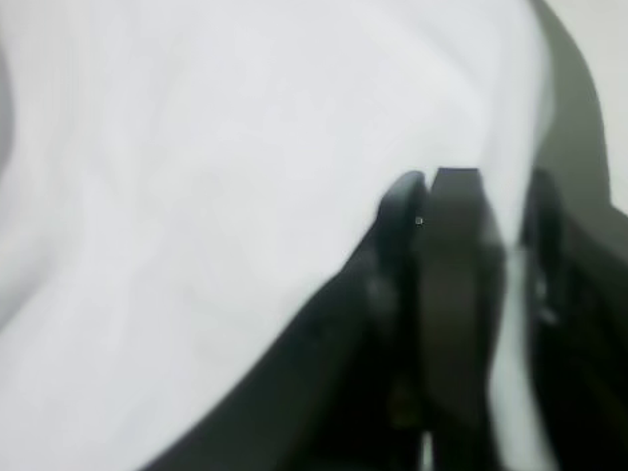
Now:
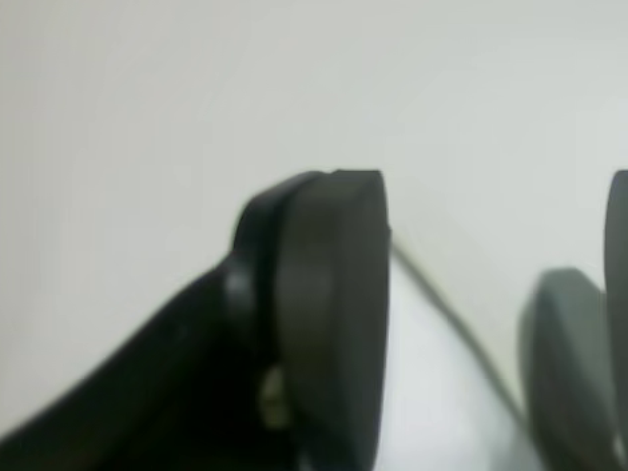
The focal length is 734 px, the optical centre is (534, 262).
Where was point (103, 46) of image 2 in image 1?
out of view
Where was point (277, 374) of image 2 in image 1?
on the gripper
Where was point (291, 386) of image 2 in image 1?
on the gripper
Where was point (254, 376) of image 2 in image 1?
on the gripper
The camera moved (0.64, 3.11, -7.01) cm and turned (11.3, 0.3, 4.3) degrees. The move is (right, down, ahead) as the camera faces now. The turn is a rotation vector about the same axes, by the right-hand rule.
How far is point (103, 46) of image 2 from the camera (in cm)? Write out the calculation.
Same point in image 1: out of view, so can't triangulate
Estimated depth ≈ 22.5 cm
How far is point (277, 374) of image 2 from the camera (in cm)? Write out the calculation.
Same point in image 1: it moves with the camera, so can't triangulate
Estimated depth ≈ 8.6 cm
